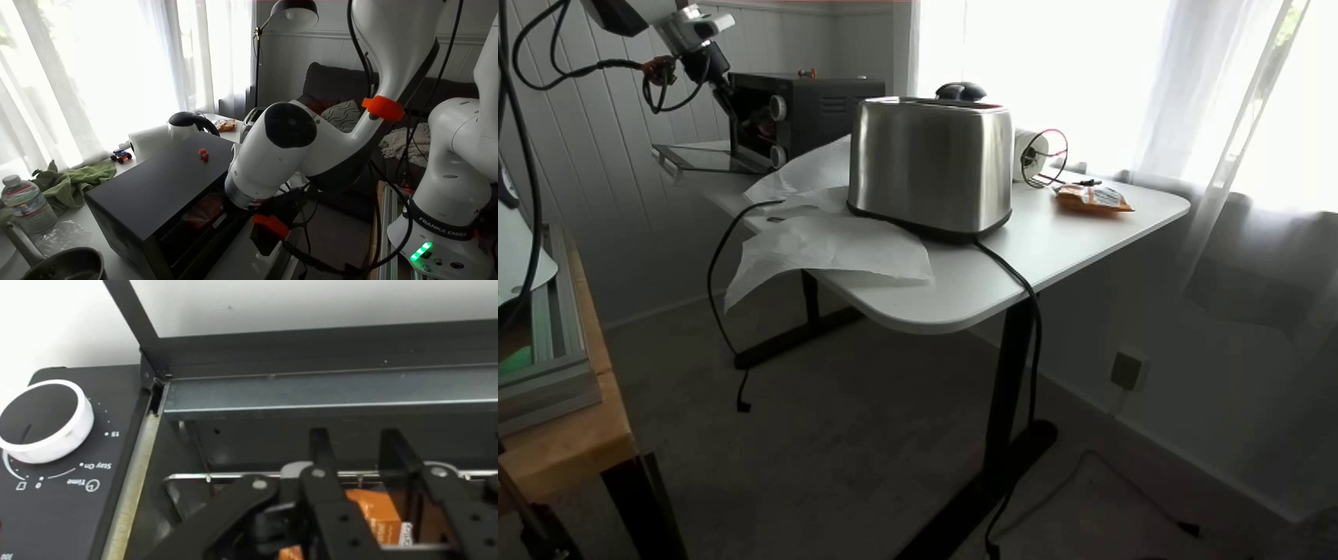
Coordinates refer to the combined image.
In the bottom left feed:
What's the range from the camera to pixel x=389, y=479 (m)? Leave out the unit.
0.164
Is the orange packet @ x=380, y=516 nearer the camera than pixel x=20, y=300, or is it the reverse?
orange packet @ x=380, y=516
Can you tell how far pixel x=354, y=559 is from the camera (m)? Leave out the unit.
0.081
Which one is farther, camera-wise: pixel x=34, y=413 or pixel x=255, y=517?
pixel x=34, y=413
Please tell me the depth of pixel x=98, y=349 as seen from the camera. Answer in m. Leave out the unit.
0.264
